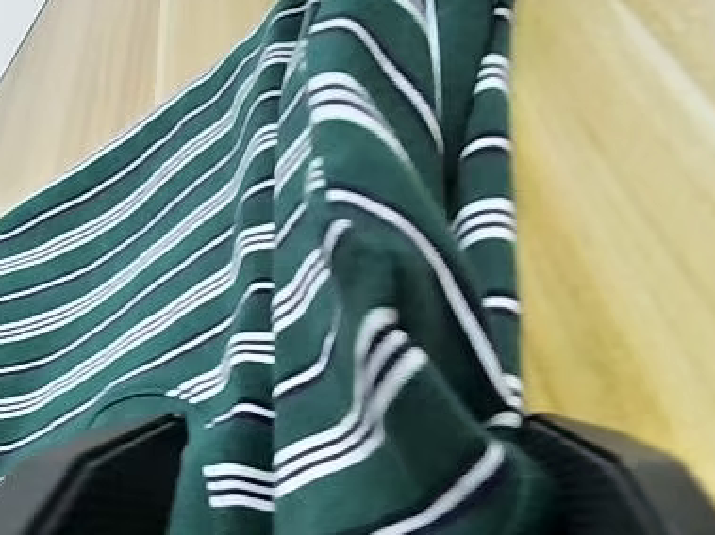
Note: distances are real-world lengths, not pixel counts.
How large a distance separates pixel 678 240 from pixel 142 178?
0.727ft

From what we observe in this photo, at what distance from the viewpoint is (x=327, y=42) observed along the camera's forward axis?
0.424 ft

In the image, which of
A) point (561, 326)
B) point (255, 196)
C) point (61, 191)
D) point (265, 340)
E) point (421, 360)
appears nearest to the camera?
point (421, 360)

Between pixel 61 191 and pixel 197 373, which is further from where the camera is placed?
pixel 61 191

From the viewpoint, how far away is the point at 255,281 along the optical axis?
5.97 inches

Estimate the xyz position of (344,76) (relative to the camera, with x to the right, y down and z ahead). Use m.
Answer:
(-0.003, -0.038, 0.124)

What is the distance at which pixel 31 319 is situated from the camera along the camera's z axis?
0.260 meters

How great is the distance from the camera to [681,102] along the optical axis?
115mm

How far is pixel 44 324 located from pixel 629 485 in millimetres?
254

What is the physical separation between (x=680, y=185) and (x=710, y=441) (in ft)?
0.153

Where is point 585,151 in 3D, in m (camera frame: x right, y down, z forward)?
(0.046, -0.023, 0.123)

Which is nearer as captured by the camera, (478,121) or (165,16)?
(478,121)

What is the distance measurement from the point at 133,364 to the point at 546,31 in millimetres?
155

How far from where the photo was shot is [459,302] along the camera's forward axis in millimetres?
101

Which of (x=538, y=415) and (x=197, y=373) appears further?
(x=197, y=373)

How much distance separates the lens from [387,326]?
89 mm

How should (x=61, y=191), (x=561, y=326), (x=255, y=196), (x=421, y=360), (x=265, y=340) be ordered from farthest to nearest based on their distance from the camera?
(x=61, y=191)
(x=255, y=196)
(x=265, y=340)
(x=561, y=326)
(x=421, y=360)

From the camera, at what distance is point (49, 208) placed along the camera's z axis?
30.8 centimetres

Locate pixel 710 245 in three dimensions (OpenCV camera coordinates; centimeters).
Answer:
(5.9, -0.3, 9.8)

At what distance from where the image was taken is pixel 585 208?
0.381ft

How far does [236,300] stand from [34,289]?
167 mm

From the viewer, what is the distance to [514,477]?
7.1 cm

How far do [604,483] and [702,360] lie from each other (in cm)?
3.7
